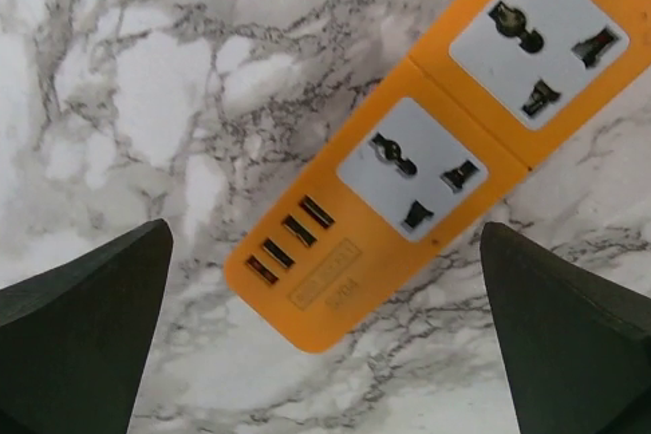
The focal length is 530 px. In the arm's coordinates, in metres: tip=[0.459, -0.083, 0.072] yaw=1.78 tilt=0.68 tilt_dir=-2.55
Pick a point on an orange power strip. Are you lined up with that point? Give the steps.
Orange power strip: pixel (565, 15)
Going straight down, the gripper lands at: (345, 213)
Error right in the image ≈ 0.061 m
Error up in the image ≈ 0.060 m
Image right, in the arm's axes = (cos(yaw), sin(yaw)) = (cos(1.78), sin(1.78)) = (-0.208, 0.978)
Image up, in the arm's axes = (-sin(yaw), cos(yaw)) = (-0.978, -0.208)
Move = error right × image right + error up × image up = 0.061 × (-0.208, 0.978) + 0.060 × (-0.978, -0.208) = (-0.071, 0.047) m
Goal = tip + move = (0.459, -0.083) + (-0.071, 0.047) = (0.388, -0.036) m
Distance to move = √((-0.071)² + 0.047²) = 0.085 m
Lined up (within 0.02 m)? 0.085 ≥ 0.02, so no
